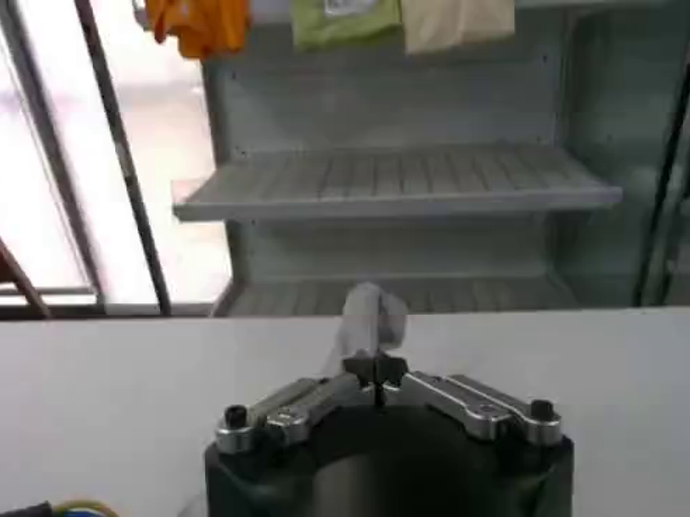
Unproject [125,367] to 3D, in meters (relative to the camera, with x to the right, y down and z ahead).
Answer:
(-0.181, 0.090, 0.388)

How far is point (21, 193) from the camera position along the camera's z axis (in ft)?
5.761

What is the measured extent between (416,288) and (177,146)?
91.0 cm

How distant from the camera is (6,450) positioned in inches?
12.42

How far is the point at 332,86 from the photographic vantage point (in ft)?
3.993

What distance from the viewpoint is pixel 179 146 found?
5.103 feet

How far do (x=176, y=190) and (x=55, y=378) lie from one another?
2.408 feet

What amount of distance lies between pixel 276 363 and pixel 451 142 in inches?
40.02

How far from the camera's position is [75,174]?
1.671m

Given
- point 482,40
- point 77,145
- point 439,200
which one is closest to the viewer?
point 482,40

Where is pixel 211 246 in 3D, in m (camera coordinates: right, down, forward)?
(-0.477, -0.042, 1.691)

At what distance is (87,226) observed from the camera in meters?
1.753

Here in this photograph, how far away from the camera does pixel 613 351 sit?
14.00 inches

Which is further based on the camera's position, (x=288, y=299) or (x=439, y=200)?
(x=288, y=299)

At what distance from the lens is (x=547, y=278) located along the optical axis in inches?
50.63

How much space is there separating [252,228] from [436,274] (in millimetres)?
557

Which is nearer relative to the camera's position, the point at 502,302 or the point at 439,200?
the point at 439,200

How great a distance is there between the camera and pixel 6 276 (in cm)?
153.1

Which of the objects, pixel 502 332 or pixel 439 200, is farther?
pixel 439 200

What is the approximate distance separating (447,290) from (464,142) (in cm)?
40.6

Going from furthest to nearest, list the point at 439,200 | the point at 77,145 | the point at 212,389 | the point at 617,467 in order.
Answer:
the point at 77,145 > the point at 439,200 > the point at 212,389 > the point at 617,467

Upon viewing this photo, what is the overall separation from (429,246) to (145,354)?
1.025 metres

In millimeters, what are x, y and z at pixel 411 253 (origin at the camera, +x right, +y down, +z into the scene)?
(193, -14, 1348)
